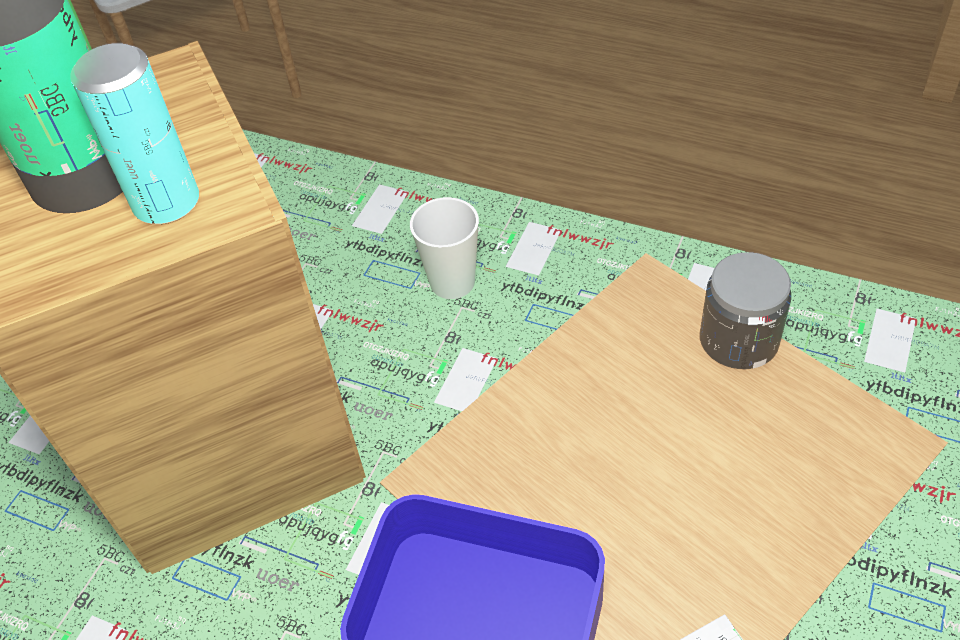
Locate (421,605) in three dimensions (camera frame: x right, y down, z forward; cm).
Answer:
(-5.6, 27.5, 99.1)

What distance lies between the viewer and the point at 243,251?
31.02 inches

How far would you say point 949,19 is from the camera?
2507mm

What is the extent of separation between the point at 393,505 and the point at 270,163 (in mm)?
619

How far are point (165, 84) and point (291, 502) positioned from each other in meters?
0.431

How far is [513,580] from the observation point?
1.000 metres

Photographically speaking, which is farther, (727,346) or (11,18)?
(727,346)

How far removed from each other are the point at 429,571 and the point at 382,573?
4.8cm

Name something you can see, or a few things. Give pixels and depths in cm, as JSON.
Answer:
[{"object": "cup", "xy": [451, 260], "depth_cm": 117.2}]

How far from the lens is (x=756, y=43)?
2.890 meters

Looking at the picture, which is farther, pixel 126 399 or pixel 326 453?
pixel 326 453

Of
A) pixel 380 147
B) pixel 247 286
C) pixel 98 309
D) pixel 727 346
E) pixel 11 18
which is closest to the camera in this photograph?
pixel 11 18

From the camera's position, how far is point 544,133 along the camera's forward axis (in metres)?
2.716

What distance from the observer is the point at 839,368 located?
1.136 meters

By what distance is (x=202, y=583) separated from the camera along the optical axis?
3.373ft

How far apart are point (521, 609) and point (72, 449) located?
17.03 inches

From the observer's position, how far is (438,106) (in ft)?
9.237

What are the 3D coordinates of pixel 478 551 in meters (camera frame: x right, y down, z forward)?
(-0.001, 0.230, 1.022)
